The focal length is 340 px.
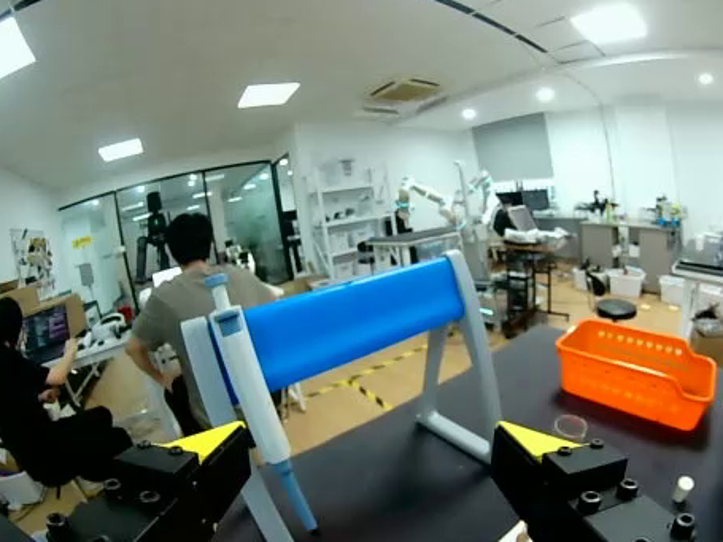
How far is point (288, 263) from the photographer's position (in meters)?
5.965

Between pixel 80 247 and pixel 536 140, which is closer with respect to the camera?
pixel 80 247

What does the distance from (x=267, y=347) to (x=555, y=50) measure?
382.2cm

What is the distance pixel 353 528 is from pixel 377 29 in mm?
3063

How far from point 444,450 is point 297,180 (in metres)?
4.818

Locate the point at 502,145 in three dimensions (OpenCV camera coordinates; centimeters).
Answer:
(252.5, -233.0, 546.0)

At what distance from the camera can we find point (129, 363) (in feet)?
9.913

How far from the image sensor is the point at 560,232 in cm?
227.9

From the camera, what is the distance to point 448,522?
289 mm

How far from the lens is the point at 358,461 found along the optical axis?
0.418 metres

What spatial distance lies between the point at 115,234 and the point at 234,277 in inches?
188.45

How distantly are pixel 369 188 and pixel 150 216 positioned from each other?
10.696ft

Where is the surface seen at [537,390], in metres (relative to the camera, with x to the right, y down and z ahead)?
(0.310, 0.203, 0.508)

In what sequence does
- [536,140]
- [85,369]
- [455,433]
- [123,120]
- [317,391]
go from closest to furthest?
[455,433] → [317,391] → [85,369] → [123,120] → [536,140]

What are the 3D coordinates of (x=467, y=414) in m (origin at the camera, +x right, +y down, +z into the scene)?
(0.171, 0.227, 0.488)

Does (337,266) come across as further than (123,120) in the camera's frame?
Yes

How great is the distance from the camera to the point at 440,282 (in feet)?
1.169

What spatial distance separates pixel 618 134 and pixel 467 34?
2962 millimetres

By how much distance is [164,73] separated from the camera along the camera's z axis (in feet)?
7.206

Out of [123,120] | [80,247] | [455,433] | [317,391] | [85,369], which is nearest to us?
[455,433]

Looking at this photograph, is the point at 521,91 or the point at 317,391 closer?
the point at 317,391

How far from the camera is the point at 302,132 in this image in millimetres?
4566

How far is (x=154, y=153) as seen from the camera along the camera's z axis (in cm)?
419.5
